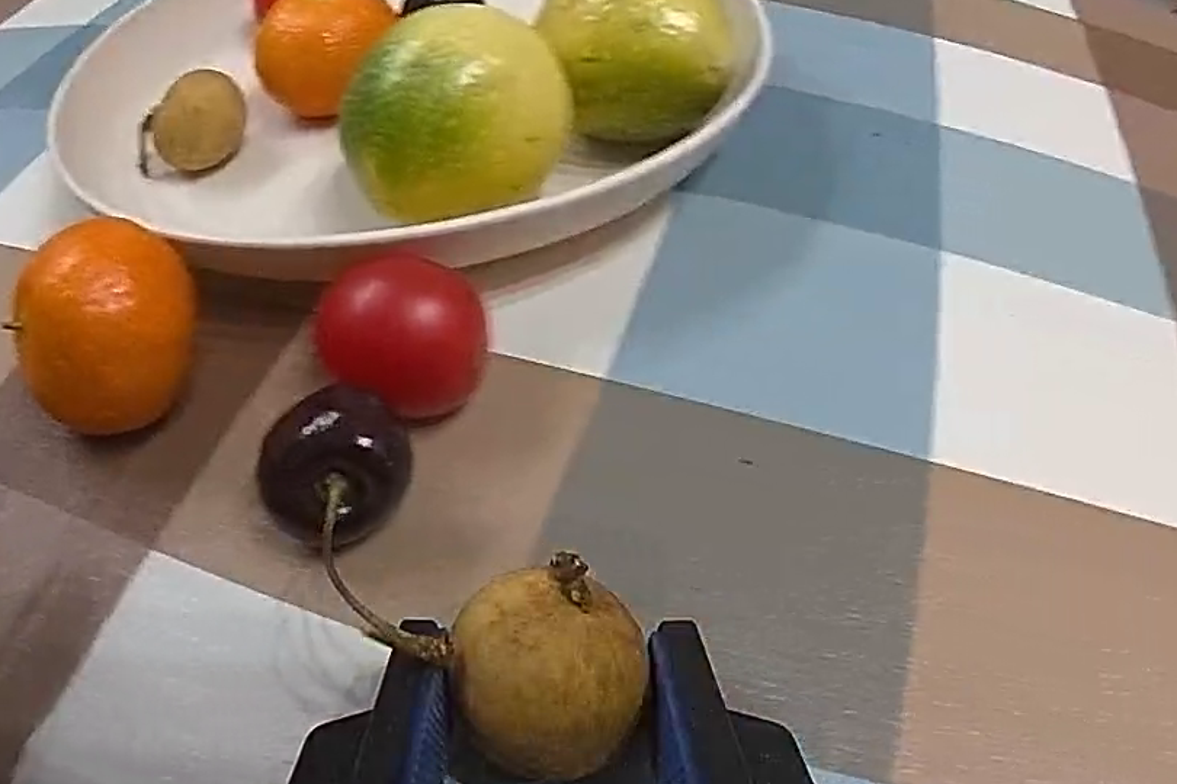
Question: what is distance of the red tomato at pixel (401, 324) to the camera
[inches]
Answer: 5.9

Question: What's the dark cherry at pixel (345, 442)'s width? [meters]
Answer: 0.026

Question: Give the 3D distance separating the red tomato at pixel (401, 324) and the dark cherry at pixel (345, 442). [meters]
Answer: 0.023

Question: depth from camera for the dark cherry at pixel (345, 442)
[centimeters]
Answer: 13.9

